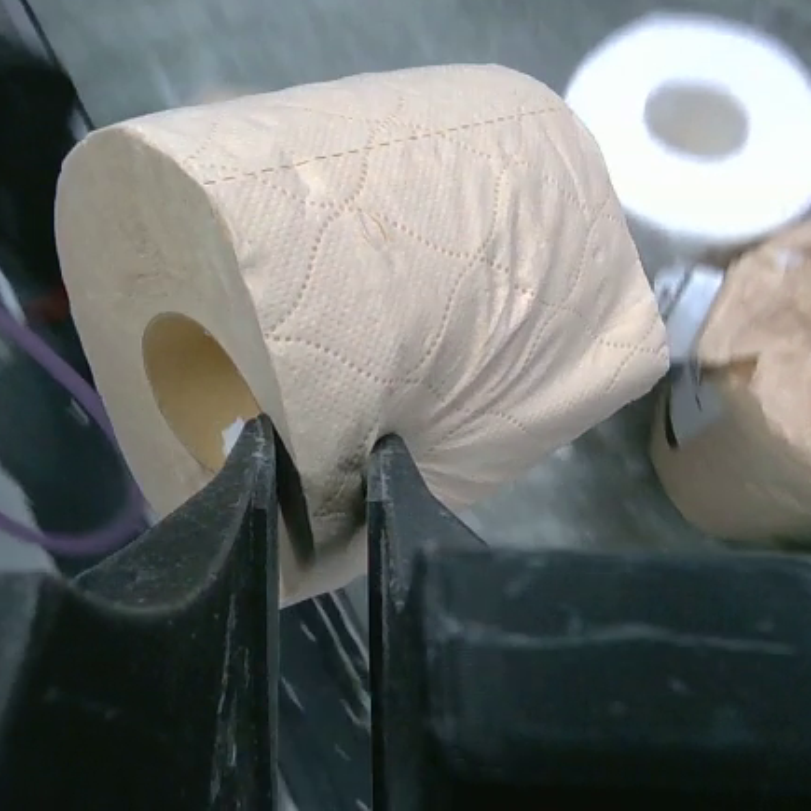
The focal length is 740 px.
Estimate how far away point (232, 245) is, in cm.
11.7
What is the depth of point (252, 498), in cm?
10.4
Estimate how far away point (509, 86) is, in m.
0.153
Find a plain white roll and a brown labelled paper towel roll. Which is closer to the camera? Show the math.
Plain white roll: pixel (707, 116), depth ≈ 30.4 cm
Brown labelled paper towel roll: pixel (362, 260), depth ≈ 12.5 cm
Compare the depths: 12.5 < 30.4
Closer to the camera: brown labelled paper towel roll
